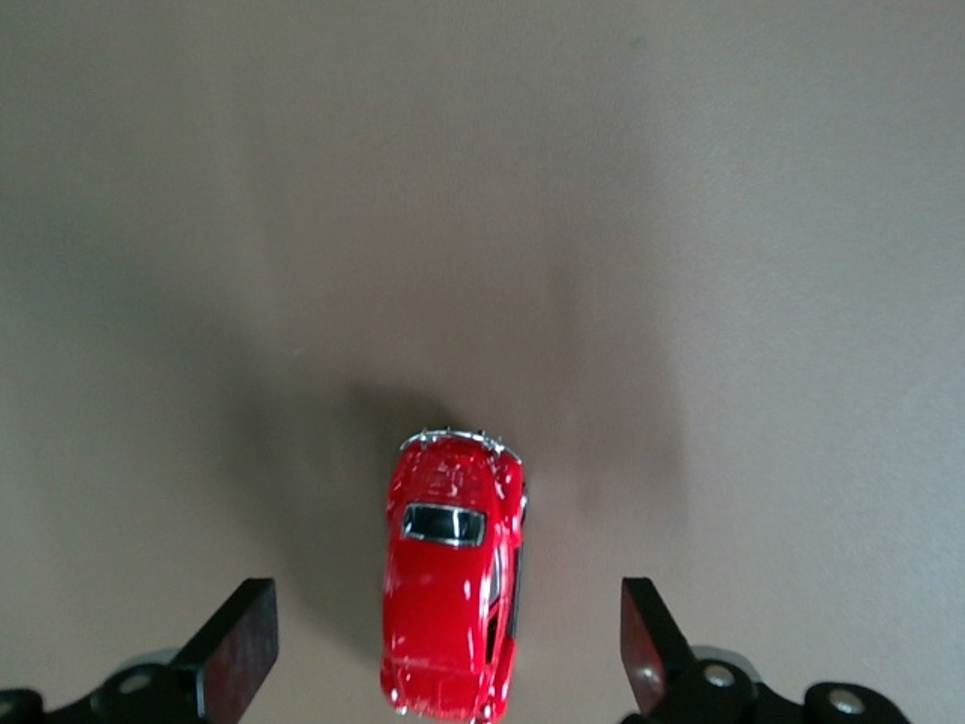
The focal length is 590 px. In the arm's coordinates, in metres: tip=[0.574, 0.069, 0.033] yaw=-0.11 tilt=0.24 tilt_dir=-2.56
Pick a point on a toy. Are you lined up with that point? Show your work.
Toy: pixel (457, 493)
Going straight down, the gripper lands at: (451, 588)
Gap right in the picture: about 0.000 m
Gap up in the picture: about 0.025 m
Picture right, in the arm's axes = (cos(yaw), sin(yaw)) = (cos(-0.11), sin(-0.11)) = (0.994, -0.110)
Picture up, in the arm's axes = (-sin(yaw), cos(yaw)) = (0.110, 0.994)
Move = gap right * picture right + gap up * picture up = 0.000 * (0.994, -0.110) + 0.025 * (0.110, 0.994) = (0.003, 0.025) m
Goal = tip + move = (0.574, 0.069) + (0.003, 0.025) = (0.577, 0.094) m
Distance to move = sqrt(0.003^2 + 0.025^2) = 0.025 m
Lined up (within 0.02 m)? 0.025 >= 0.02, so no
